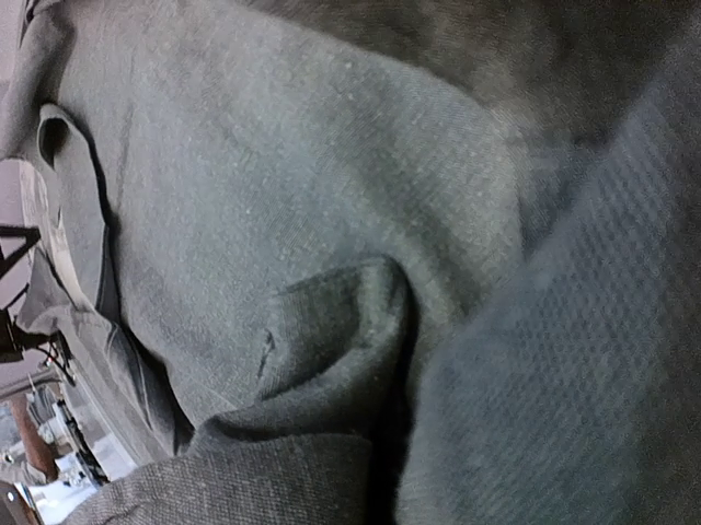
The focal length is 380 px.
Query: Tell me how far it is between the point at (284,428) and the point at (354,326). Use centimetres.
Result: about 3.4 centimetres
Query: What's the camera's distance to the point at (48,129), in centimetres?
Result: about 26.5 centimetres
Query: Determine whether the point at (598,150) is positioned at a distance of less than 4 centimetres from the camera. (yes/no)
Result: no
